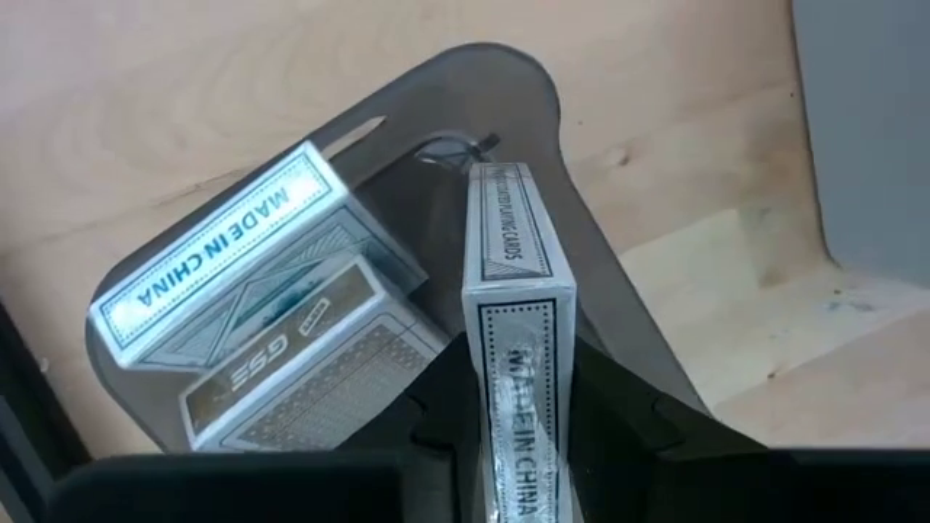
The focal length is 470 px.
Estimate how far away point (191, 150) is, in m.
0.183
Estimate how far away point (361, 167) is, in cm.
19.3
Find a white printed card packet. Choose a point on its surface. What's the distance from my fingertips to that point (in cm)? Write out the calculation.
Where the fingertips would meet: at (512, 348), depth ≈ 11.0 cm
White printed card packet: at (192, 302), depth ≈ 10.6 cm
Ahead = object depth - fingertip depth = 10.6 - 11.0 = -0.4 cm
Right of the fingertips ≈ -7.3 cm
Down from the fingertips ≈ -1.1 cm
Distance = √(ahead² + right² + down²) = √((-0.4)² + (-7.3)² + (-1.1)²) = 7.4 cm
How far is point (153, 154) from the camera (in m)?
0.181
